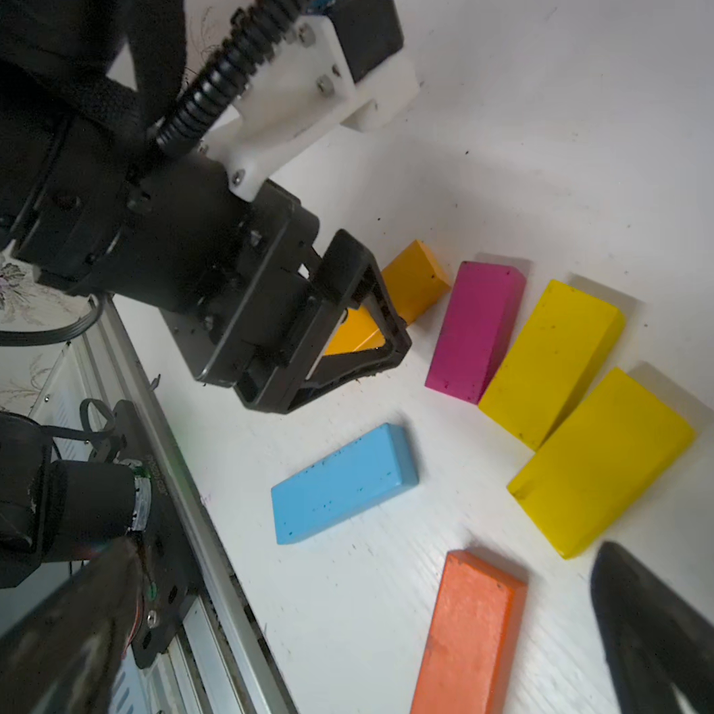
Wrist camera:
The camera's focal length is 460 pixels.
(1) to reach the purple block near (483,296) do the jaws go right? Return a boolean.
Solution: true
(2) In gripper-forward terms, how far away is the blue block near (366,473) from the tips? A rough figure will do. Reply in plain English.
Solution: Something like 101 mm.
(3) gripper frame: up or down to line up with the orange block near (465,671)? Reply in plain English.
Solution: It's down.
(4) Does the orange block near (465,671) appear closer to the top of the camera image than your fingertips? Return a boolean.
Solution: False.
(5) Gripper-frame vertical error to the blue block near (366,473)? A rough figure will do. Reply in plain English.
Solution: Move 78 mm down.
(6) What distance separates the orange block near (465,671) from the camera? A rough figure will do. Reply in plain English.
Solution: Maybe 168 mm.
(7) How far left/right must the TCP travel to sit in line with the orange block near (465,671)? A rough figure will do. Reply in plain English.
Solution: Maybe 41 mm right.
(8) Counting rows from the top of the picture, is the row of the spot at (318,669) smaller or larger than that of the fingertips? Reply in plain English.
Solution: The row number is larger for the spot at (318,669).
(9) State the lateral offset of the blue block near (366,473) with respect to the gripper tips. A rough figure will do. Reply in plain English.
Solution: About 5 mm right, I think.
